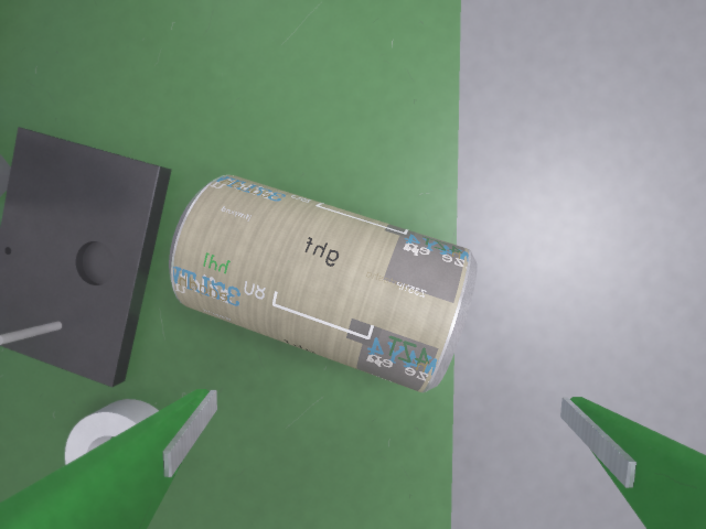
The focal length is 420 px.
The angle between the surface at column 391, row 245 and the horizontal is 51°.
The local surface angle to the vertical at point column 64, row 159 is 90°.
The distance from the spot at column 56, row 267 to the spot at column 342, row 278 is 187mm.
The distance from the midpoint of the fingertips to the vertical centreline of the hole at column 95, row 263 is 177mm.
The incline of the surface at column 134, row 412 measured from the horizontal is 90°.
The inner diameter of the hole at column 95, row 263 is 25mm.
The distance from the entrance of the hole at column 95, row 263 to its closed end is 5mm.
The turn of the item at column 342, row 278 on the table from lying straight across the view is 18°.
